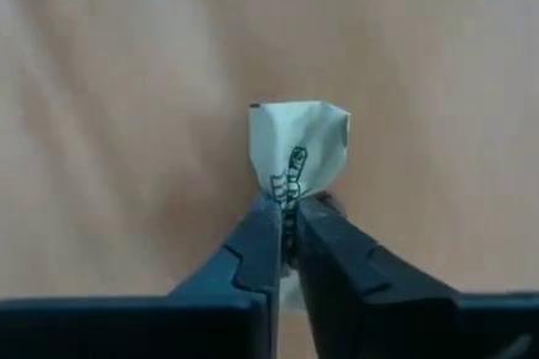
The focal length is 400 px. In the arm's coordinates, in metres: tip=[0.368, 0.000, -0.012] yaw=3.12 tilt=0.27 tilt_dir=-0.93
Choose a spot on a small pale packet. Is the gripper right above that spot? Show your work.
Small pale packet: pixel (299, 152)
Spot straight below the gripper: (289, 209)
Offset right in the image ~ 0.003 m
Offset up in the image ~ 0.017 m
Image right, in the arm's axes = (cos(yaw), sin(yaw)) = (cos(3.12), sin(3.12)) = (-1.000, 0.022)
Image up, in the arm's axes = (-sin(yaw), cos(yaw)) = (-0.022, -1.000)
Move = offset right * image right + offset up * image up = 0.003 * (-1.000, 0.022) + 0.017 * (-0.022, -1.000) = (-0.003, -0.017) m
Goal = tip + move = (0.368, 0.000) + (-0.003, -0.017) = (0.365, -0.017) m
Distance to move = sqrt((-0.003)**2 + (-0.017)**2) = 0.017 m
Lined up (within 0.02 m)? 0.017 < 0.02, so yes
